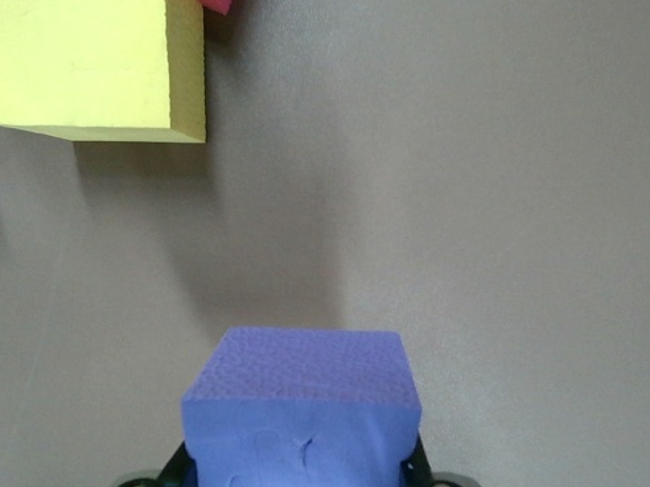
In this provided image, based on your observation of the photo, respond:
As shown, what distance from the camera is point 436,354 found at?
10.07 inches

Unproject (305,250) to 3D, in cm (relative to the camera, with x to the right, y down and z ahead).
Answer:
(-0.9, 0.3, 24.9)

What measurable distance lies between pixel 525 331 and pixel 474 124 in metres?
0.106

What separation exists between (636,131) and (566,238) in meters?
0.060

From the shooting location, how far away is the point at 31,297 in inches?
9.84

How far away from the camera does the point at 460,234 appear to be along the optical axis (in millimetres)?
249

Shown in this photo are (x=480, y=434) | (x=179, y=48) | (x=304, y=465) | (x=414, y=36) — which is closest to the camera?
(x=304, y=465)

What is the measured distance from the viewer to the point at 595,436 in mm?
261

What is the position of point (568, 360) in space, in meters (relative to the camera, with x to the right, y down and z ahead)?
(0.126, 0.061, 0.257)

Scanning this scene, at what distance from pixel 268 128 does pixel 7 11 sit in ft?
0.350

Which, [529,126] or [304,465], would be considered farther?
[529,126]

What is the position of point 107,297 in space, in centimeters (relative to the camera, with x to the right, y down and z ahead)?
(-10.6, 2.7, 25.0)

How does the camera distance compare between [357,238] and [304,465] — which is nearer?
[304,465]

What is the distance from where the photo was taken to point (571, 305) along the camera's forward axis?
25.4cm

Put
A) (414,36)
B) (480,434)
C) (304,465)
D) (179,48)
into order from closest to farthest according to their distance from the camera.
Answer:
(304,465) → (179,48) → (414,36) → (480,434)

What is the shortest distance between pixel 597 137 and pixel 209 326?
0.210 metres

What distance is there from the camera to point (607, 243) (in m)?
0.251

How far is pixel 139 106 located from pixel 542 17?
0.184 metres

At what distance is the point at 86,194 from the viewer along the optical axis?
24.5 cm

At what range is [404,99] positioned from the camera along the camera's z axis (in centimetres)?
24.2

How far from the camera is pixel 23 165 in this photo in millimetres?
243

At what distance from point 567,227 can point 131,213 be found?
21.2cm

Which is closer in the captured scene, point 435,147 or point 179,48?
point 179,48
